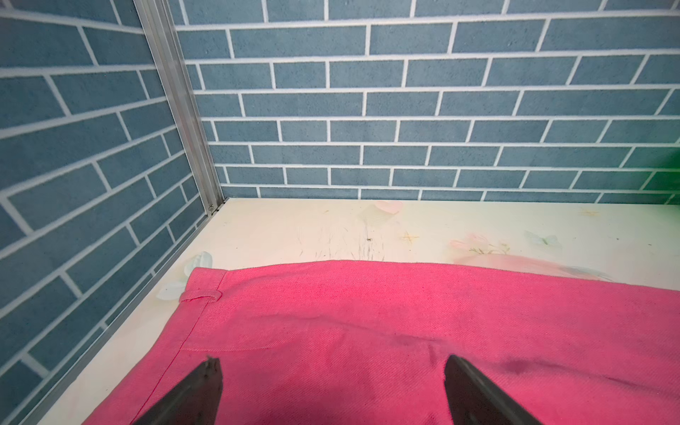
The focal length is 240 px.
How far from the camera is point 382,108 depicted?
1.356 feet

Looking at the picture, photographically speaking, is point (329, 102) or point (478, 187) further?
point (478, 187)

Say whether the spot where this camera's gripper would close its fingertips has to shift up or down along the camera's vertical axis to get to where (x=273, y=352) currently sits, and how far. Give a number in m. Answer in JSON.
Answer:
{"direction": "down", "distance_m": 0.059}

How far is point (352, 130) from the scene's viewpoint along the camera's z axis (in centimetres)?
43.6

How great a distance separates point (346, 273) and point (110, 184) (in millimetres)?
324

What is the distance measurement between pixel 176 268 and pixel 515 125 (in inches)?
22.58

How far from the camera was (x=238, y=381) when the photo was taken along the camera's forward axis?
0.659 feet

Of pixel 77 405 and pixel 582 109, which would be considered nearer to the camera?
pixel 77 405

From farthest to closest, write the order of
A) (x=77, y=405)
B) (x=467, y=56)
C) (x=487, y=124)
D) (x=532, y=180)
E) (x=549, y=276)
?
(x=532, y=180) > (x=487, y=124) > (x=467, y=56) > (x=549, y=276) > (x=77, y=405)

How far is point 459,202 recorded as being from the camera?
44.3 cm

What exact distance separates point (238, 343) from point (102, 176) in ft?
0.878

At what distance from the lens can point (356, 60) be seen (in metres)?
0.380

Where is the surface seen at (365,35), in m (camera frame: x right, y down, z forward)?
(0.050, -0.273, 0.362)

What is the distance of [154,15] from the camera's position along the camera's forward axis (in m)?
0.345

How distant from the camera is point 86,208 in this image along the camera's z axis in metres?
0.281

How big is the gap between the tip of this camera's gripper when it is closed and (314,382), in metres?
0.128

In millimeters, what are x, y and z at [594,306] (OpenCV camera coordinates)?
(284, 80, 257)

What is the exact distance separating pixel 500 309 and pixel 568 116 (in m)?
0.362

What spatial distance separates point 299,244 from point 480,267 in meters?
0.246

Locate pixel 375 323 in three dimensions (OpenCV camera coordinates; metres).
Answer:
(0.044, 0.093, 0.243)

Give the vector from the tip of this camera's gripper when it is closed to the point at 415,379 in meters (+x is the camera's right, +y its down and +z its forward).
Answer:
(0.070, 0.070, 0.105)

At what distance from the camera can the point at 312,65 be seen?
388 millimetres

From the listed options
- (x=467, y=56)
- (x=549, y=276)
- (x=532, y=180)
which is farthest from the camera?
(x=532, y=180)

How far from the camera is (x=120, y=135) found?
31.9 cm

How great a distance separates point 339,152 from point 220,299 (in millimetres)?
314

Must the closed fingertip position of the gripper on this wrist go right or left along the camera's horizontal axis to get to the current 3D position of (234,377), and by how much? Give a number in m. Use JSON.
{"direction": "left", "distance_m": 0.084}

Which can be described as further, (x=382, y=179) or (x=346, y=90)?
(x=382, y=179)
